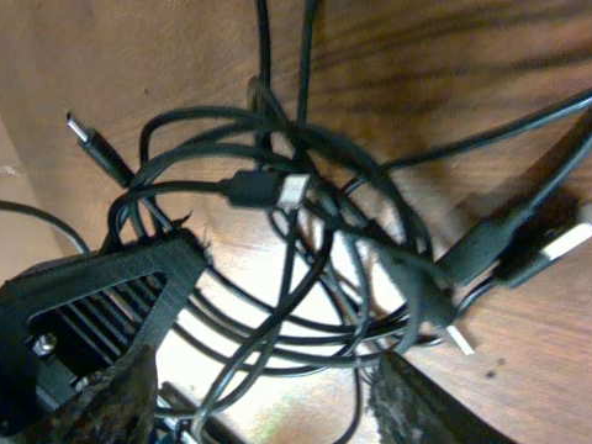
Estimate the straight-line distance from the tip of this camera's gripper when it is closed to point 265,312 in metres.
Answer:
0.166

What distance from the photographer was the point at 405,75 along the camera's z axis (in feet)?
0.444

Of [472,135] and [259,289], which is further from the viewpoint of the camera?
[259,289]

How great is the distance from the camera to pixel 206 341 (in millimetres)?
368

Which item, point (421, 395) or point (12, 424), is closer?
point (421, 395)

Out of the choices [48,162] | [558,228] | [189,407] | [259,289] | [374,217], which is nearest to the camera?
[558,228]

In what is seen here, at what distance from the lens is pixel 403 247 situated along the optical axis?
130mm

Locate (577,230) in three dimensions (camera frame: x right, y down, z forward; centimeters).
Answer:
(7.9, 0.2, 11.8)

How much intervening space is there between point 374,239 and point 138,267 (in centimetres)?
8.3

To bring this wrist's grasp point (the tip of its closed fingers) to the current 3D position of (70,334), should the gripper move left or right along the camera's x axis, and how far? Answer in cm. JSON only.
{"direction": "left", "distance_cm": 7.5}

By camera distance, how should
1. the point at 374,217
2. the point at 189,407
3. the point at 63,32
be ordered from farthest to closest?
the point at 189,407
the point at 63,32
the point at 374,217

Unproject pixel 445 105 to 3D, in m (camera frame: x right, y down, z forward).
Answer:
(0.047, -0.037, 0.130)

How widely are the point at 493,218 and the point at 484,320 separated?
0.043 metres

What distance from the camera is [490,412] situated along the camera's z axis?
16.8cm

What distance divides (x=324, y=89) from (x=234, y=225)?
116 millimetres

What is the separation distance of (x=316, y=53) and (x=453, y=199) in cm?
7.5

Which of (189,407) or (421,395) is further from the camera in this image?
(189,407)

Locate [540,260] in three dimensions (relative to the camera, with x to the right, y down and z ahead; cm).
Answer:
(7.3, 1.2, 12.4)

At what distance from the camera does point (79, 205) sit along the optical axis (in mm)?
518

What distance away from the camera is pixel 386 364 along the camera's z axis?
0.087 m

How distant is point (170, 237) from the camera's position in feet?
0.475

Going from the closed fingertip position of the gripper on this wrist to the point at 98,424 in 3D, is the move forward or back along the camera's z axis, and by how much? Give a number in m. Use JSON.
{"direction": "back", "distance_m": 0.033}

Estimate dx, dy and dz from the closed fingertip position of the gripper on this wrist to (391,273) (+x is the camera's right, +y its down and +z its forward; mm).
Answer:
(38, -18, 39)

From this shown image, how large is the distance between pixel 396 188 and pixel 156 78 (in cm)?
18.2

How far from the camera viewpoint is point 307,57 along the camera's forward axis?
0.516 ft

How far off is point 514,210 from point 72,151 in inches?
18.24

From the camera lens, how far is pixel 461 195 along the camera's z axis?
5.45 inches
